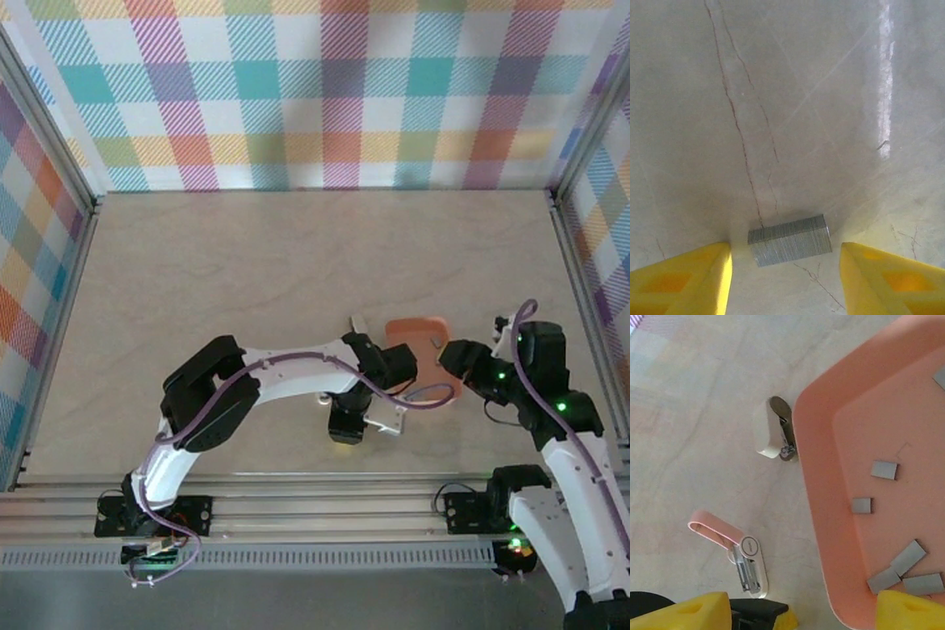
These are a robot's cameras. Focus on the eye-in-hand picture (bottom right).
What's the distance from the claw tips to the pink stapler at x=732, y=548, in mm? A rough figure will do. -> 261
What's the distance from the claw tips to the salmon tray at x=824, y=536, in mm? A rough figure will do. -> 144
